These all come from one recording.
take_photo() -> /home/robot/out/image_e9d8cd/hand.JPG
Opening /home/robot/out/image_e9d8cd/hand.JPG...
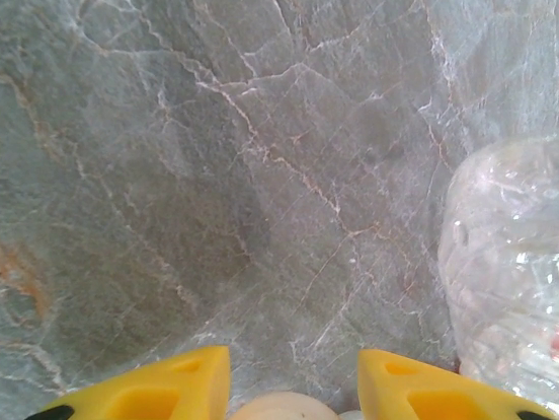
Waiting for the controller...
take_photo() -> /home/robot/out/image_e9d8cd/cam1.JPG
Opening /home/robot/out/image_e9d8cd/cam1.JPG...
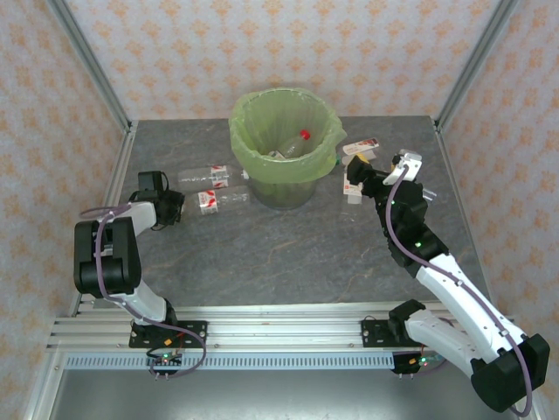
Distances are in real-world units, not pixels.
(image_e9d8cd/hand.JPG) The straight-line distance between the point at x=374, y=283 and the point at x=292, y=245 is 41 mm.
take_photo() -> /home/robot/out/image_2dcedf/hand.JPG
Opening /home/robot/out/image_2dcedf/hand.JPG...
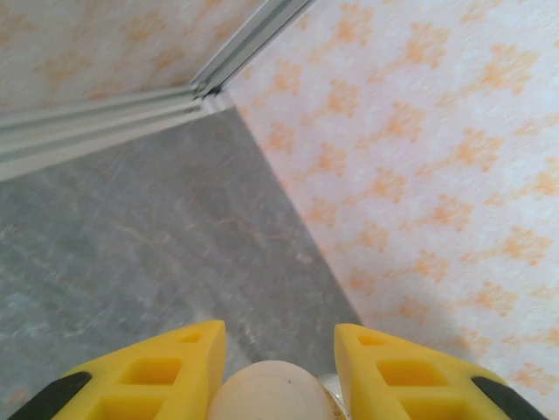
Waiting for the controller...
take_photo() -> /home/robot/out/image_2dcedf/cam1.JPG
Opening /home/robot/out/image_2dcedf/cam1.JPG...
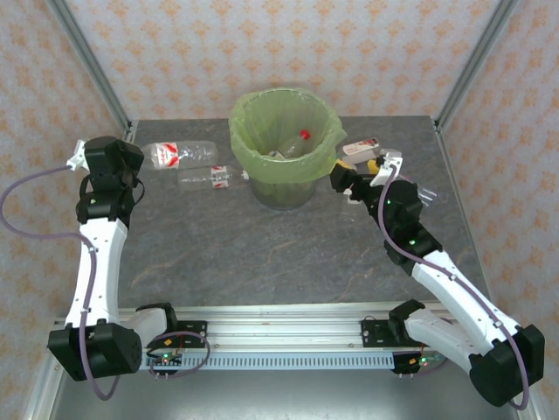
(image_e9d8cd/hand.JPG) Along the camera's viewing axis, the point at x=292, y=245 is 111 mm out.
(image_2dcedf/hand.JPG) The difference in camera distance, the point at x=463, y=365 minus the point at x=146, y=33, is -311 mm.
